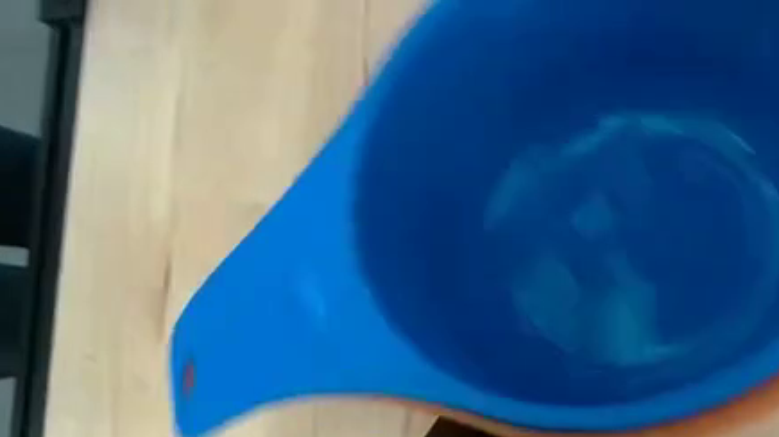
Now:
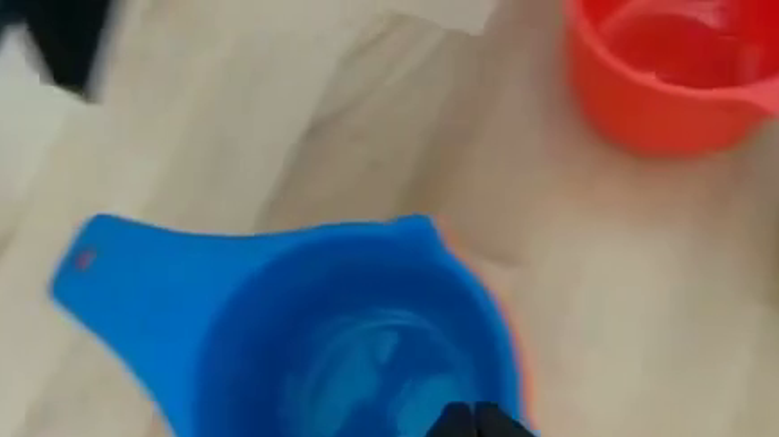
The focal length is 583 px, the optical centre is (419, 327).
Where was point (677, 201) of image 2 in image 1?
out of view
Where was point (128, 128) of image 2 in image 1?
[229, 110]
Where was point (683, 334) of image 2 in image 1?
out of view
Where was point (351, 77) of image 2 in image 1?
out of view
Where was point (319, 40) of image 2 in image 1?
out of view
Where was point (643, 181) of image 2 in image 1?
out of view
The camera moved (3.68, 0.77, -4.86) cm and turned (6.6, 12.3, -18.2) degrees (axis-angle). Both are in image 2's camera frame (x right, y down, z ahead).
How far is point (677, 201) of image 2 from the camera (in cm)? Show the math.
In image 1: out of view, so can't triangulate
Estimated depth ≈ 18.9 cm
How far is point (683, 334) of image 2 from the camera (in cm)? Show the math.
In image 1: out of view, so can't triangulate
Estimated depth ≈ 18.0 cm
